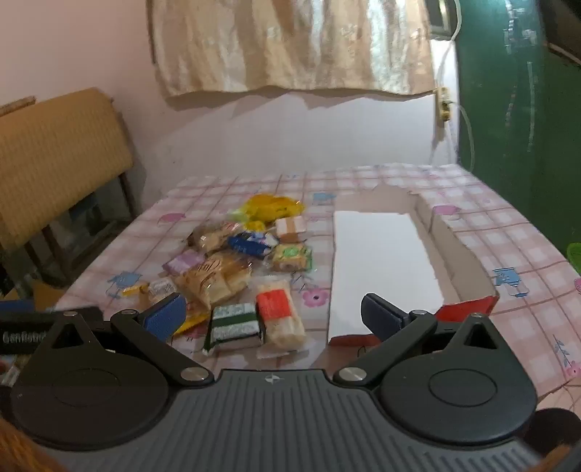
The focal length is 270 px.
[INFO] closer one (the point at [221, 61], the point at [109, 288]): the point at [109, 288]
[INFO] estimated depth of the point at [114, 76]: 100.9 cm
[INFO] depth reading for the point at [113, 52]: 94.4 cm
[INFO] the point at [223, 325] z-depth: 25.8 cm
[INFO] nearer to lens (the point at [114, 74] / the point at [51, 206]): the point at [51, 206]
